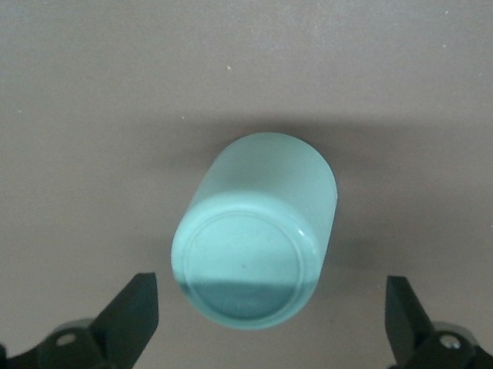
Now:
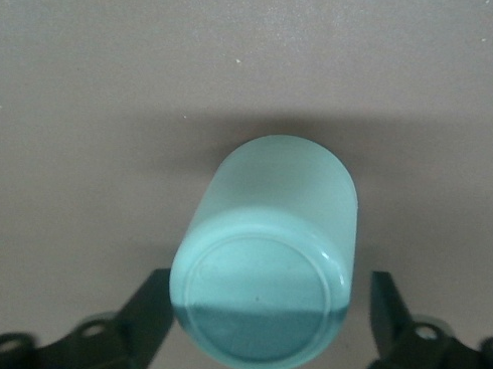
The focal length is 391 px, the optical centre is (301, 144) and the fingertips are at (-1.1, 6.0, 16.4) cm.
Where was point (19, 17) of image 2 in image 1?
[36, 32]
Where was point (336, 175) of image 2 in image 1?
[316, 166]
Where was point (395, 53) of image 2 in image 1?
[367, 59]
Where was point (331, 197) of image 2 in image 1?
[310, 184]
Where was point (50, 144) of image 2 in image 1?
[64, 144]
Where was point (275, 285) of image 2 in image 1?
[258, 254]
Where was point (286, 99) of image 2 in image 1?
[272, 100]
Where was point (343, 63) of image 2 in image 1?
[321, 68]
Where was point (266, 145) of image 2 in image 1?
[254, 140]
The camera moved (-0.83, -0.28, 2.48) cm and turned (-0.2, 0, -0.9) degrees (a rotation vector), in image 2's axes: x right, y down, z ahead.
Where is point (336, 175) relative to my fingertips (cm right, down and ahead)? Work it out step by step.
Match in image 1: (316, 166)
Lens distortion: small
With the camera's turn undone = (316, 166) rotated by (0.2, 0, 0.9) degrees = (316, 165)
Parallax in x = 316 - 336 = -20 px
Pixels from centre = 316 - 301 = 15 px
Depth = (focal length * move right - pixels from centre * move ahead) / parallax = (391 * (-0.83) - 15 * 2.48) / (-20) = (-324.53 - 37.2) / (-20) = -361.73 / (-20) = 18.1 cm
Right of the camera = (x - centre x) * depth / focal length = (336 - 301) * 18.1 / 391 = 1.6 cm
Down from the camera = (y - centre y) * depth / focal length = (175 - 144) * 18.1 / 391 = 1.4 cm
Offset = (right, down, depth) - fingertips = (1.6, 1.4, 18.1) - (-1.1, 6.0, 16.4) = (2.7, -4.6, 1.7) cm
Between the fingers? no
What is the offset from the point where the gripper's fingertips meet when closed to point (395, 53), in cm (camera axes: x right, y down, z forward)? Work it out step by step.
Match in image 1: (367, 59)
Lens distortion: small
With the camera's turn undone = (367, 59) rotated by (0.2, 0, 0.9) degrees = (368, 59)
Parallax in x = 368 - 395 = -27 px
Pixels from centre = 368 - 301 = 67 px
Depth = (focal length * move right - pixels from centre * move ahead) / parallax = (391 * (-0.83) - 67 * 2.48) / (-27) = (-324.53 - 166.16) / (-27) = -490.69 / (-27) = 18.2 cm
Right of the camera = (x - centre x) * depth / focal length = (395 - 301) * 18.2 / 391 = 4.4 cm
Down from the camera = (y - centre y) * depth / focal length = (53 - 144) * 18.2 / 391 = -4.2 cm
Offset = (right, down, depth) - fingertips = (4.4, -4.2, 18.2) - (-1.1, 6.0, 16.4) = (5.5, -10.2, 1.8) cm
Between the fingers? no
